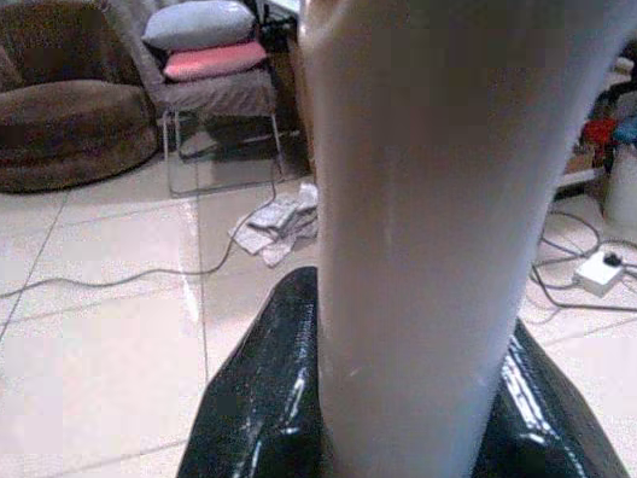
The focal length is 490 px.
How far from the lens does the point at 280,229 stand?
142.8cm

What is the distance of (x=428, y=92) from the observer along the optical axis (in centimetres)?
5.0

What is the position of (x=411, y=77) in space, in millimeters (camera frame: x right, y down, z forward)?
(10, -16, 50)

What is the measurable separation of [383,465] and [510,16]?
0.166 feet

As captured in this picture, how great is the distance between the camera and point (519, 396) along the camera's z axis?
0.061m

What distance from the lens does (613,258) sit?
3.871 ft

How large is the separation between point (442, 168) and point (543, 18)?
0.68 inches

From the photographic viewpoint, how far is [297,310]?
7.0 cm

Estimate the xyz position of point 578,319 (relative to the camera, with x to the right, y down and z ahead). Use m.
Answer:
(0.585, 0.181, 1.080)

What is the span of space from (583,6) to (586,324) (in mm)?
1185

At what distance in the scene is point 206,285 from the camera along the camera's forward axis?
134.9 cm

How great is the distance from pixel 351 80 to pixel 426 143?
0.010 m

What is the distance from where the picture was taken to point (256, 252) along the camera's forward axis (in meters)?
1.442

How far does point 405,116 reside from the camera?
0.169 feet

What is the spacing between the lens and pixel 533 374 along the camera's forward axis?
6.4cm

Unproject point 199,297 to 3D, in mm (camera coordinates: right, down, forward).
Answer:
(-313, 155, 1308)

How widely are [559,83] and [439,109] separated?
1.3 cm

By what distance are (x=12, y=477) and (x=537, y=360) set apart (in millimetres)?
1149
